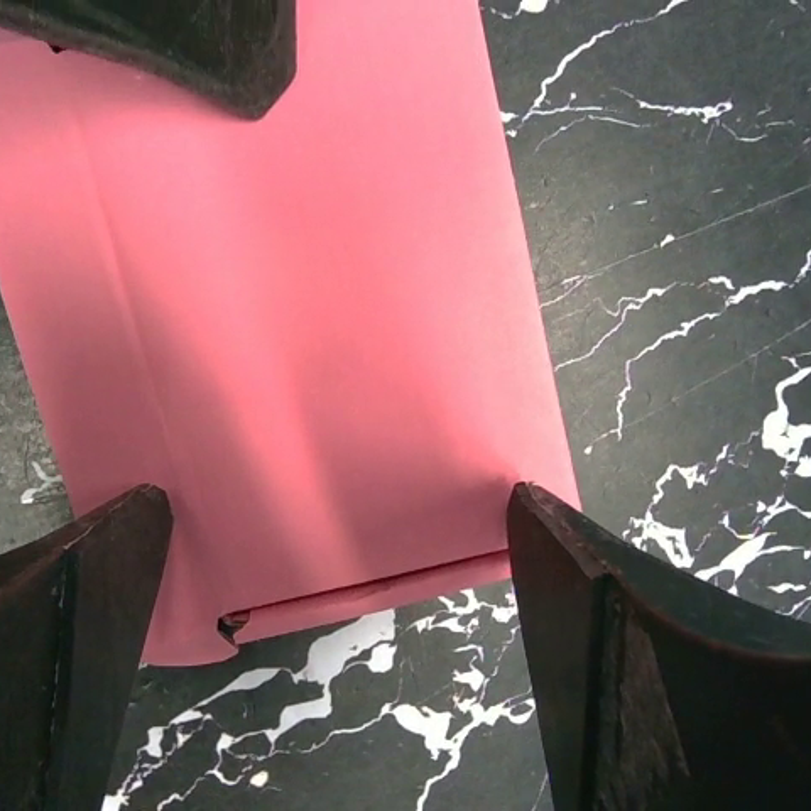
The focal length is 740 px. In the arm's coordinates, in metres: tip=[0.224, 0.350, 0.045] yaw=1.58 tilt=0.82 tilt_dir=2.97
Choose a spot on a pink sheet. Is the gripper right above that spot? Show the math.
Pink sheet: at (267, 279)
Going straight down, the gripper lands at: (330, 497)
Gap right in the picture: about -0.013 m
Gap up in the picture: about 0.044 m
Picture right, in the arm's axes = (cos(yaw), sin(yaw)) = (cos(1.58), sin(1.58)) = (-0.009, 1.000)
Picture up, in the arm's axes = (-sin(yaw), cos(yaw)) = (-1.000, -0.009)
Move = gap right * picture right + gap up * picture up = -0.013 * (-0.009, 1.000) + 0.044 * (-1.000, -0.009) = (-0.044, -0.013) m
New position = tip + move = (0.224, 0.350) + (-0.044, -0.013) = (0.180, 0.337) m
Distance to move = sqrt((-0.044)^2 + (-0.013)^2) = 0.046 m
Lined up (within 0.02 m)? 0.046 >= 0.02, so no
